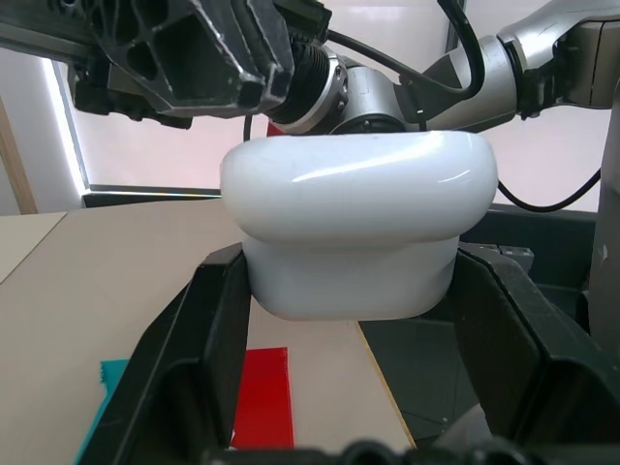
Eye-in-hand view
In the real world, how wide is the white case, in centimeters? Roughly is fine.
=> 5 cm
distance from camera to the white case, in centimeters? Roughly is fine.
=> 7 cm
